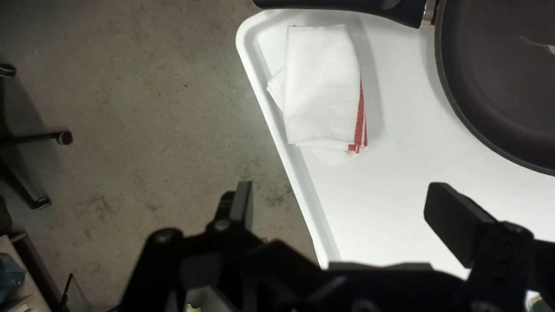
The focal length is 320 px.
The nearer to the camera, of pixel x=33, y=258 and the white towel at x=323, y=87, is the white towel at x=323, y=87.
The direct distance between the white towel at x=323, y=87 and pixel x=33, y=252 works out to 85 in.
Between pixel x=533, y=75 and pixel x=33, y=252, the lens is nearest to pixel x=533, y=75.
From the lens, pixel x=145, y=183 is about 58 in away.
